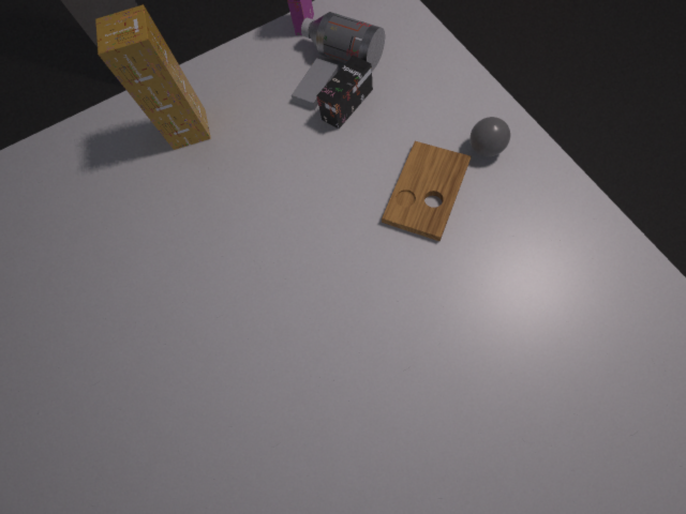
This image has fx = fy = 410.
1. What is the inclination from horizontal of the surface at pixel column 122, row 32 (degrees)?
0°
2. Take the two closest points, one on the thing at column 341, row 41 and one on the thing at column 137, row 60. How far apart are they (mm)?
212mm
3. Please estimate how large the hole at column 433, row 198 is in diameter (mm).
27mm
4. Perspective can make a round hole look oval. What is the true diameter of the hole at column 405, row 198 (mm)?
29mm
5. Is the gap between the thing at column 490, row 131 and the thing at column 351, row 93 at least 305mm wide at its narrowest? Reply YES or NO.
NO
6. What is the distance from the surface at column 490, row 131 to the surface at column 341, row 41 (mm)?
289mm
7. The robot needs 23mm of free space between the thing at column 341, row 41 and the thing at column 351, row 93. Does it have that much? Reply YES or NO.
NO
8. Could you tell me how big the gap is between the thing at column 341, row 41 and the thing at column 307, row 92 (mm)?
8mm
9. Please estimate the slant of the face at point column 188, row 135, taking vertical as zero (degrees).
0°
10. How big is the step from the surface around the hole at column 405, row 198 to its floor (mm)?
4mm
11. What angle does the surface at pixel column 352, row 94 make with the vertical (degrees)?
1°
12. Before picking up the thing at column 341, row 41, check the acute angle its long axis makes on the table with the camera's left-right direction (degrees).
29°
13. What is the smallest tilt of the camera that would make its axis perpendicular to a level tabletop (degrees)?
22°
